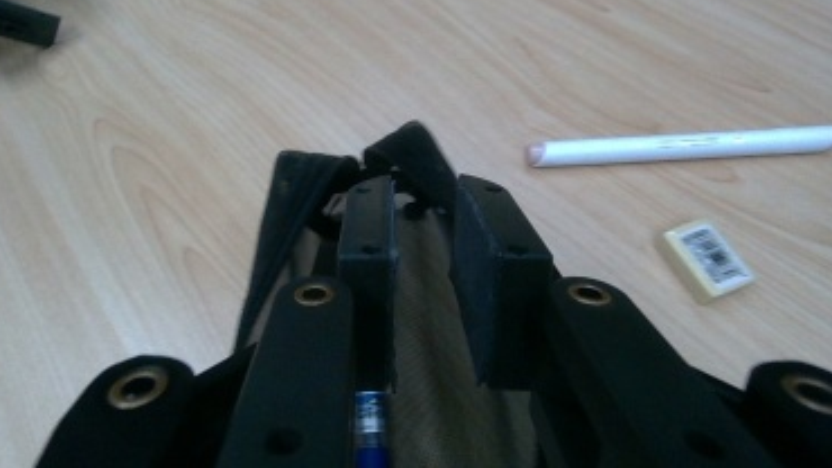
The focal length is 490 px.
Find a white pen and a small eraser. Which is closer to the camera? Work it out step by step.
White pen: pixel (790, 140), depth ≈ 23.2 cm
Small eraser: pixel (713, 273), depth ≈ 20.1 cm
Depths: 20.1 < 23.2
Closer to the camera: small eraser
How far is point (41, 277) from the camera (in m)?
0.246
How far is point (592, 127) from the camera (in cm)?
26.0
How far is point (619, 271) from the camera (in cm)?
21.8
